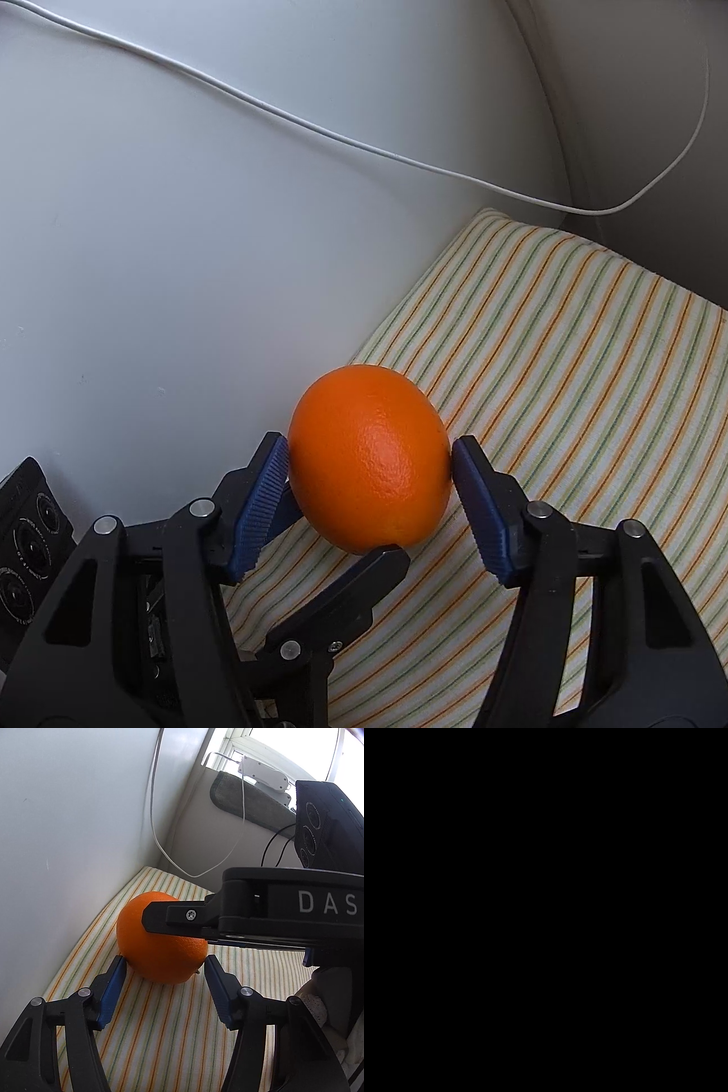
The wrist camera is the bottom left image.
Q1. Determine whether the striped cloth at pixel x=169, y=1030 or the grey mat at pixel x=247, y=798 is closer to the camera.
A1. striped cloth

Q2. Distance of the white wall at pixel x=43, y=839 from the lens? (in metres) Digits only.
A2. 0.053

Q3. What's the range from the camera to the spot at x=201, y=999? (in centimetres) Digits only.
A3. 13.5

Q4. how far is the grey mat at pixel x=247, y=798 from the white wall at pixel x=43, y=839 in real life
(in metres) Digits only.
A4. 0.353

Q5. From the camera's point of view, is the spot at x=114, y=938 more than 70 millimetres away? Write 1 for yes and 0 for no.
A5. 1

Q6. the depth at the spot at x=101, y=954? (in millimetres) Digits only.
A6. 131

